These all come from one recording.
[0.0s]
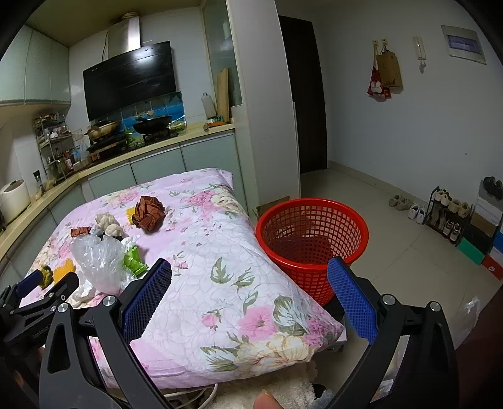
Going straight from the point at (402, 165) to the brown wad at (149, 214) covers 201.2 centimeters.
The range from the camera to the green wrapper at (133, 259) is 25.1 centimeters.
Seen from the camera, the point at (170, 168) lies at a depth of 120.4 centimeters.
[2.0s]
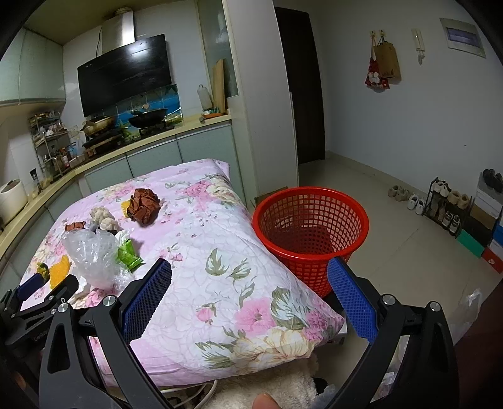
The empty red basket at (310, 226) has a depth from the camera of 43.7 centimeters.
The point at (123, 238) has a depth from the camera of 27.4 centimeters.
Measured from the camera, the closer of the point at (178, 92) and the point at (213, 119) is the point at (213, 119).
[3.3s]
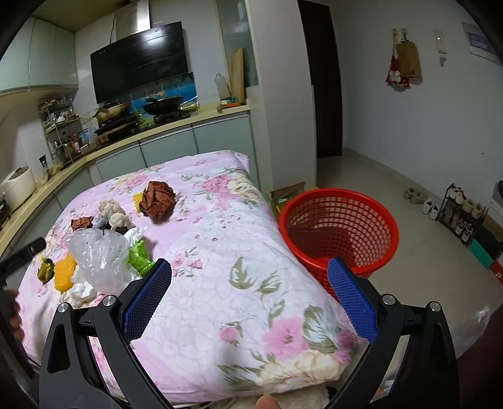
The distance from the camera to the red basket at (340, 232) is 39.5 centimeters.
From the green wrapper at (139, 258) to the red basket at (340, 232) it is 38.9 centimeters.
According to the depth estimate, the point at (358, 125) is 186.8 centimeters from the camera.
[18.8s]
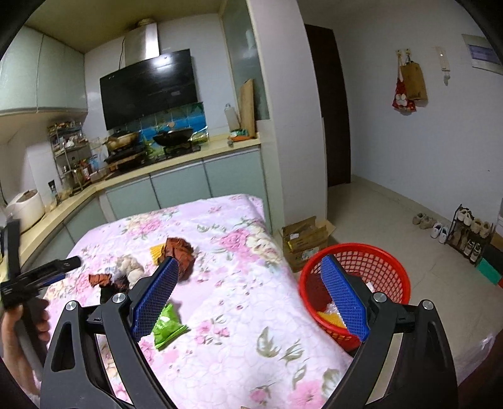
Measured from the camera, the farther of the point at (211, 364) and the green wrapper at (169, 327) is the green wrapper at (169, 327).
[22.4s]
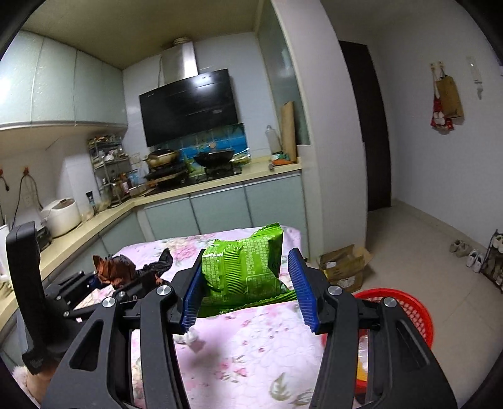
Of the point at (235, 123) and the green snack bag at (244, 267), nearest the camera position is the green snack bag at (244, 267).
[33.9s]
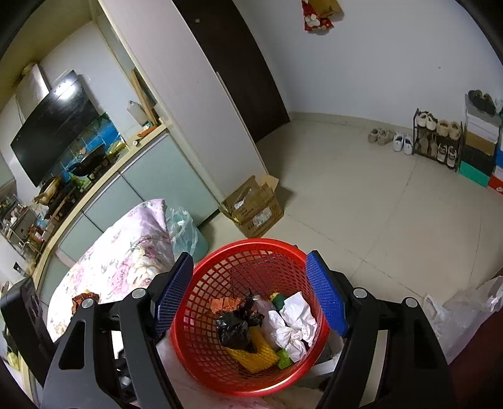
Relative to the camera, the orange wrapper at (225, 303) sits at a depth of 26.2 centimeters.
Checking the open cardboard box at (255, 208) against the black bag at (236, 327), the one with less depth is the black bag.
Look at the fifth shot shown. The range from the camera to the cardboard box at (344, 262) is 101.1 centimeters.
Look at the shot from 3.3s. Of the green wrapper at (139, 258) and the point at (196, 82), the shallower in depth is the green wrapper at (139, 258).
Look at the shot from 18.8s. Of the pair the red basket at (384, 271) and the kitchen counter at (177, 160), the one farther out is the kitchen counter.
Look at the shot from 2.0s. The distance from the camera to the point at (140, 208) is 33.0 centimeters.
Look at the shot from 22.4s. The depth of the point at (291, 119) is 111.5 centimeters.
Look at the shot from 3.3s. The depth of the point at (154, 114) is 118.6 centimeters.
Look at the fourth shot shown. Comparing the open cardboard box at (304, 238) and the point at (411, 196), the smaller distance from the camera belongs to the open cardboard box at (304, 238).
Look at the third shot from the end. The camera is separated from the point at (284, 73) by 83.2 centimeters.
